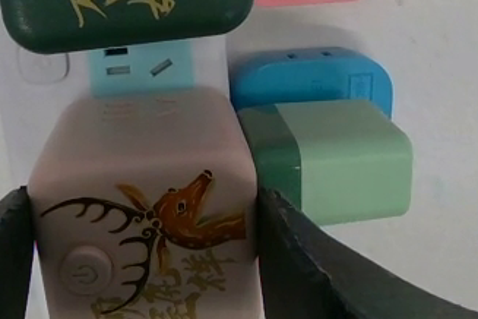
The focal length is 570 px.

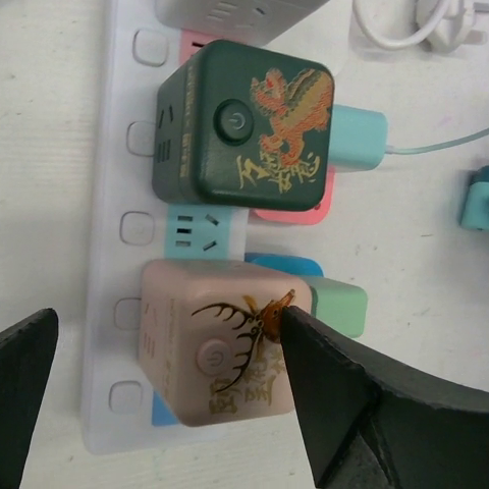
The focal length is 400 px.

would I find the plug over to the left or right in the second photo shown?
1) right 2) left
1
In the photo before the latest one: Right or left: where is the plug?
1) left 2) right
1
